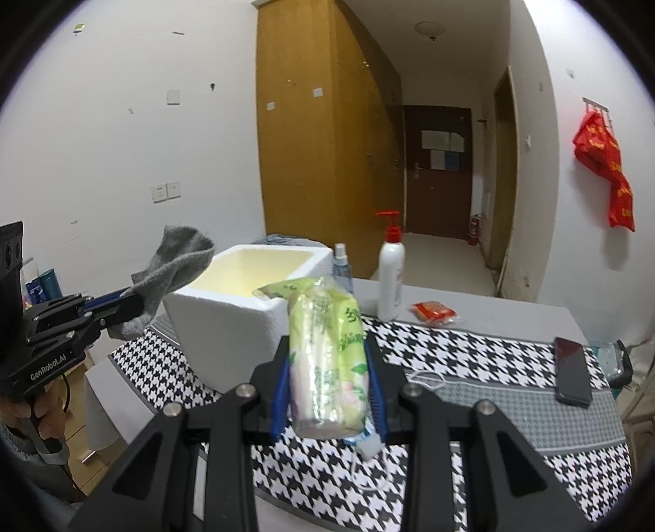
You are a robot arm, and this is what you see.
Between point column 395, row 250 and point column 124, row 250, which is at greater depth? Answer: point column 124, row 250
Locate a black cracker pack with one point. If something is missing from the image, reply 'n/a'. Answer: n/a
Give the pixel coordinates of the tissue pack. If something is missing from the image, reply 'n/a'. Answer: column 327, row 360
